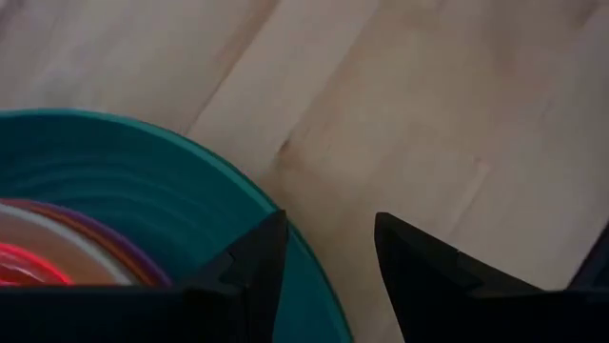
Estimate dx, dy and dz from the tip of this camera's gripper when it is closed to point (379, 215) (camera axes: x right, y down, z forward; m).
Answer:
(0.014, -0.005, -0.006)

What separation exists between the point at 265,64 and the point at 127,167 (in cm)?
8.1

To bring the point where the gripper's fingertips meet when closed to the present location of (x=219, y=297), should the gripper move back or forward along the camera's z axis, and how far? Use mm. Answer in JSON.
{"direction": "back", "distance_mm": 65}

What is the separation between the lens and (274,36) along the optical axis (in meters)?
0.15

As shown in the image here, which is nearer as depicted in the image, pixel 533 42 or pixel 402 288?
pixel 402 288

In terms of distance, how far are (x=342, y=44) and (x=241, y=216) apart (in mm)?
95

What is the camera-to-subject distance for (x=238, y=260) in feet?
0.22

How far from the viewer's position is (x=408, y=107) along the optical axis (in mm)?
147

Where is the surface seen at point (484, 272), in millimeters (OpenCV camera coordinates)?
(37, 20, 64)

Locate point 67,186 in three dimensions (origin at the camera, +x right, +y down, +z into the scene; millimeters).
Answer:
(-115, 5, 147)

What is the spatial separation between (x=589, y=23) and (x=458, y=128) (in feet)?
0.27

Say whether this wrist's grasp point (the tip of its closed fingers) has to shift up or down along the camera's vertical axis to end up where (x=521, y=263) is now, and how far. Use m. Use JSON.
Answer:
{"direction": "down", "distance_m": 0.022}

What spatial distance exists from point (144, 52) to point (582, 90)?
0.21 metres

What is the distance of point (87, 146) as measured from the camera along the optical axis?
0.458ft

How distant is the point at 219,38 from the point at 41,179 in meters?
0.11

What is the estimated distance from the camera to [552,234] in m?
0.14

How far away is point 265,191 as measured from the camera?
0.483 feet

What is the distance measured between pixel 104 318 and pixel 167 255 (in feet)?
0.40

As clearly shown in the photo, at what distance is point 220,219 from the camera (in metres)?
0.14

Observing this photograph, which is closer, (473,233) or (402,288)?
(402,288)

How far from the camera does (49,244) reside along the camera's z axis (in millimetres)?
123

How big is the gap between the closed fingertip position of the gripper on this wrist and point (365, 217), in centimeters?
4.0

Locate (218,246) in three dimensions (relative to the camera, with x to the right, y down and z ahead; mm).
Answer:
(-41, 33, 143)

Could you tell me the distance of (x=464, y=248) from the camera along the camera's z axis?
0.472 feet

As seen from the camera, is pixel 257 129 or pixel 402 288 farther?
pixel 257 129
